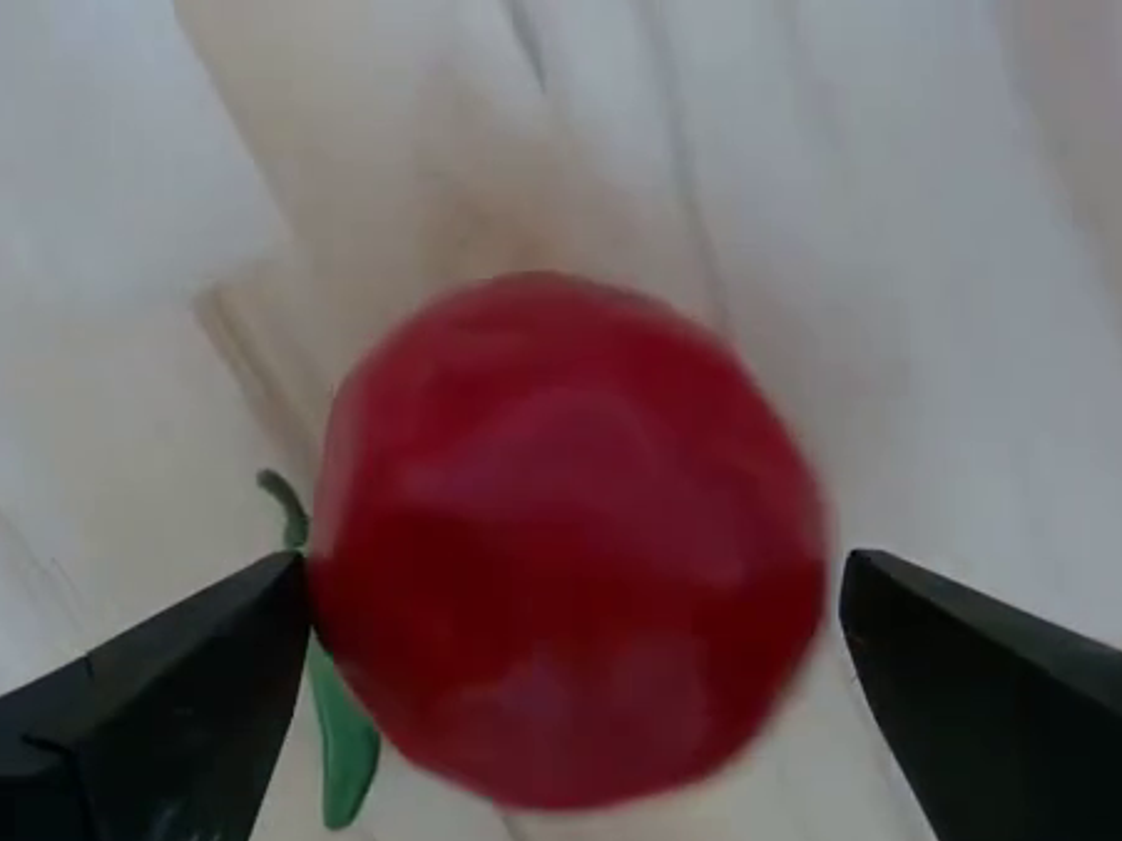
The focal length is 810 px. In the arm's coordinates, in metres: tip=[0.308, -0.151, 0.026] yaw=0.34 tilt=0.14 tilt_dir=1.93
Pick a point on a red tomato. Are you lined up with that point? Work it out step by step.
Red tomato: at (553, 538)
Going straight down, the gripper lands at: (579, 589)
Offset right in the image ≈ -0.004 m
Offset up in the image ≈ 0.014 m
Image right, in the arm's axes = (cos(yaw), sin(yaw)) = (cos(0.34), sin(0.34)) = (0.943, 0.333)
Image up, in the arm's axes = (-sin(yaw), cos(yaw)) = (-0.333, 0.943)
Move = offset right × image right + offset up × image up = -0.004 × (0.943, 0.333) + 0.014 × (-0.333, 0.943) = (-0.008, 0.012) m
Target = tip + move = (0.308, -0.151) + (-0.008, 0.012) = (0.300, -0.139) m
Length of the move = √((-0.008)² + 0.012²) = 0.014 m
Lined up (within 0.02 m)? 0.014 < 0.02, so yes
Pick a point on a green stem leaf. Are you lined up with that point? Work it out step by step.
Green stem leaf: at (329, 745)
Going straight down, the gripper lands at: (579, 589)
Offset right in the image ≈ -0.041 m
Offset up in the image ≈ -0.042 m
Image right, in the arm's axes = (cos(yaw), sin(yaw)) = (cos(0.34), sin(0.34)) = (0.943, 0.333)
Image up, in the arm's axes = (-sin(yaw), cos(yaw)) = (-0.333, 0.943)
Move = offset right × image right + offset up × image up = -0.041 × (0.943, 0.333) + (-0.042) × (-0.333, 0.943) = (-0.025, -0.053) m
Target = tip + move = (0.308, -0.151) + (-0.025, -0.053) = (0.283, -0.204) m
Length of the move = √((-0.025)² + (-0.053)²) = 0.059 m
Lined up (within 0.02 m)? 0.059 ≥ 0.02, so no
